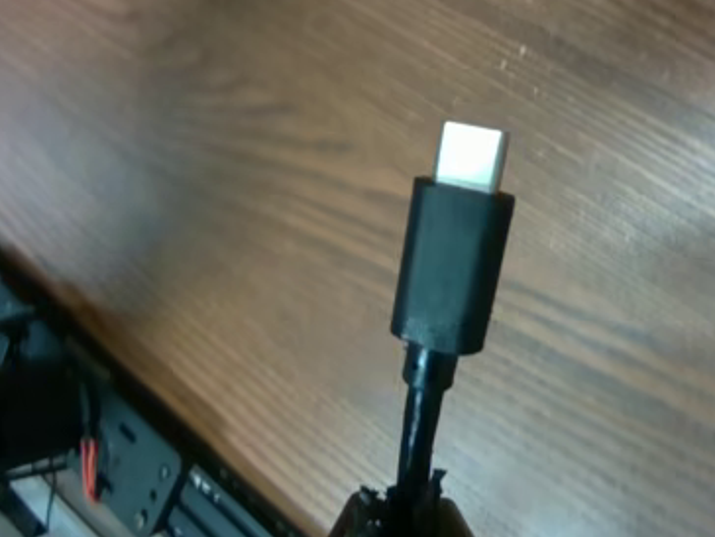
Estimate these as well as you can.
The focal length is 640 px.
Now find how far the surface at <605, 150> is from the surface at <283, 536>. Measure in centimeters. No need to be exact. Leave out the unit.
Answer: 27
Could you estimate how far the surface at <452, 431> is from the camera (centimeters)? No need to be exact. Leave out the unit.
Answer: 32
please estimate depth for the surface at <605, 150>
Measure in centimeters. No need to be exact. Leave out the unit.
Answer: 27
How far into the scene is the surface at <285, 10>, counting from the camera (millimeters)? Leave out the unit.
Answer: 360
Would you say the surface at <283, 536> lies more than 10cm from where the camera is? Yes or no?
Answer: yes
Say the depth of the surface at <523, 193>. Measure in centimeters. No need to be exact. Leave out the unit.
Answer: 29
